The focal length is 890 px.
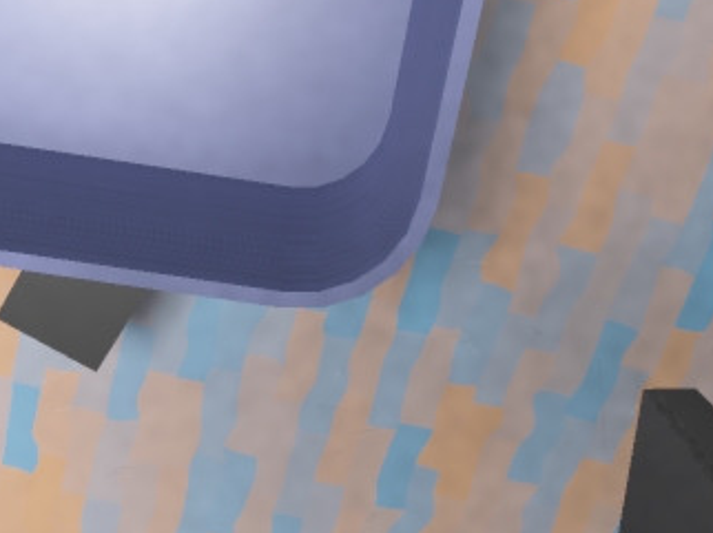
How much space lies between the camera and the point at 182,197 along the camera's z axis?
0.223 metres

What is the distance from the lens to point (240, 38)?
23.2cm

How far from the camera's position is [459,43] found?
0.163 metres

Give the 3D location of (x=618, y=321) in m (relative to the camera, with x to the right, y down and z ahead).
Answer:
(0.078, 0.016, 0.272)

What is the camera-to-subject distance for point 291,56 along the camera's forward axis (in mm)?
234

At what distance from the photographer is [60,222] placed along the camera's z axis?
0.193m

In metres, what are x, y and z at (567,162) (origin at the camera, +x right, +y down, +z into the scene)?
(0.059, -0.029, 0.252)

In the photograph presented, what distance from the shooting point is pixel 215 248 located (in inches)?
7.69

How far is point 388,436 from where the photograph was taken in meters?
0.284

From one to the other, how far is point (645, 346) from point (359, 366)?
0.086m

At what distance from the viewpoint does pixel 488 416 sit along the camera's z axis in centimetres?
28.3

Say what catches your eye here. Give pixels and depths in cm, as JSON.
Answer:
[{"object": "block", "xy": [69, 312], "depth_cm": 23.0}]
